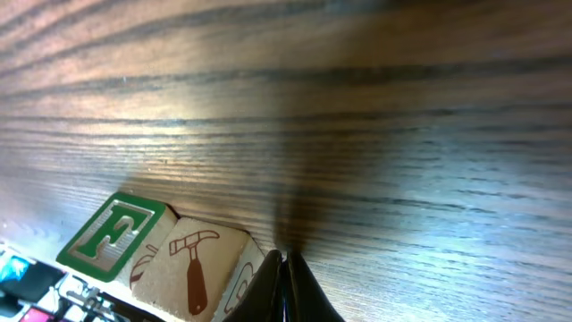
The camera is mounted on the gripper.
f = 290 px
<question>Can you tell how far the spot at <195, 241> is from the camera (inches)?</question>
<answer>about 3.8 inches</answer>
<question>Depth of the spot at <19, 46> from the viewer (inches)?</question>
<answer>about 2.6 inches</answer>
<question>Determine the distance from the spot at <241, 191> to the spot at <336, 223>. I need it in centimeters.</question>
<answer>about 2.6 centimeters</answer>
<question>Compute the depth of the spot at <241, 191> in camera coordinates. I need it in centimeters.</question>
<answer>about 7.7 centimeters</answer>
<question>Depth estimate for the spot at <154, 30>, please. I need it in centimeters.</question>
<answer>about 4.8 centimeters</answer>
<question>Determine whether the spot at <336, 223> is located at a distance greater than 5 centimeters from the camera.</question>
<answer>yes</answer>
